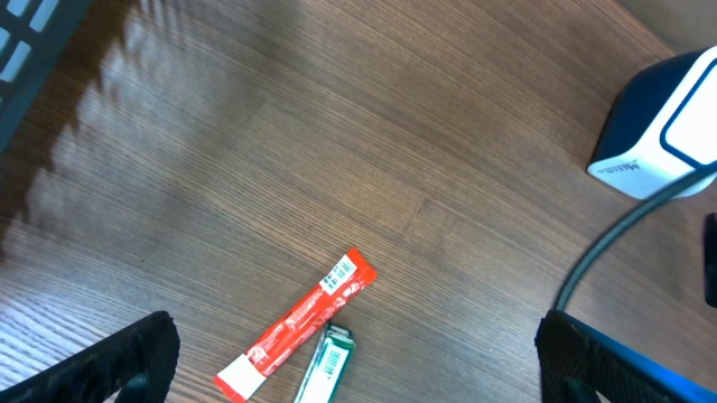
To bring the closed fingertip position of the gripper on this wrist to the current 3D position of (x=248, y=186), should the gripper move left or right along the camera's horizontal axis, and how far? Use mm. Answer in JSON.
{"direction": "left", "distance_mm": 91}

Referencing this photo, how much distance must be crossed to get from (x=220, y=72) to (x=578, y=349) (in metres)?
0.30

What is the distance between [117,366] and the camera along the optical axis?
73 millimetres

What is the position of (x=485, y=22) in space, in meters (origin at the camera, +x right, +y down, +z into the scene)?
(0.122, -0.174, 0.349)

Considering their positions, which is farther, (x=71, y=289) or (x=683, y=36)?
(x=683, y=36)

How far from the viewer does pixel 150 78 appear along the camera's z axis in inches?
11.23

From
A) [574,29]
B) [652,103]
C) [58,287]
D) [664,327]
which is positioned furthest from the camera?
[664,327]

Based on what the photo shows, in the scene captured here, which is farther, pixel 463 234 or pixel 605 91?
pixel 605 91

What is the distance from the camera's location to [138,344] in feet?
0.26

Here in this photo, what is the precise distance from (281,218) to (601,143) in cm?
32.0

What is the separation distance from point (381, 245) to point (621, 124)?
25.9 centimetres

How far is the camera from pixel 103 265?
278 millimetres

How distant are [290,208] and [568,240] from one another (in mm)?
281

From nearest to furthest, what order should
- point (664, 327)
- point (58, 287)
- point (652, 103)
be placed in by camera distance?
1. point (58, 287)
2. point (652, 103)
3. point (664, 327)

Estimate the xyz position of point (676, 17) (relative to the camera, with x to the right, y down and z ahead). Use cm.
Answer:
(34.9, -20.4, 39.7)

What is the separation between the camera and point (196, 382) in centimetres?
29.3

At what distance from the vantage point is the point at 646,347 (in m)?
0.39

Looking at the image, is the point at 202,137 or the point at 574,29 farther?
the point at 574,29

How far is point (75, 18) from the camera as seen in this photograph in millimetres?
268

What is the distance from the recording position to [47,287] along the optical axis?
27.0 cm

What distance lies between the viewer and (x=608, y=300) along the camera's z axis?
1.248 ft

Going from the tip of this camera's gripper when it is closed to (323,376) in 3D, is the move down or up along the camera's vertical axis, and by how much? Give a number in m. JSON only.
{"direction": "down", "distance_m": 0.101}

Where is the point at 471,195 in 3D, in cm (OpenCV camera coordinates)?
(10.6, -0.7, 34.6)

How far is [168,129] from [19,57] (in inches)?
3.65

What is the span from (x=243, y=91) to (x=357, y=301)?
0.671 feet

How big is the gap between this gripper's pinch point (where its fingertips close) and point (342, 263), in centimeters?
22.2

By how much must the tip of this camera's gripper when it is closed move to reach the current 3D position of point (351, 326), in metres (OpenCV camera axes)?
(-0.006, 0.076, 0.226)
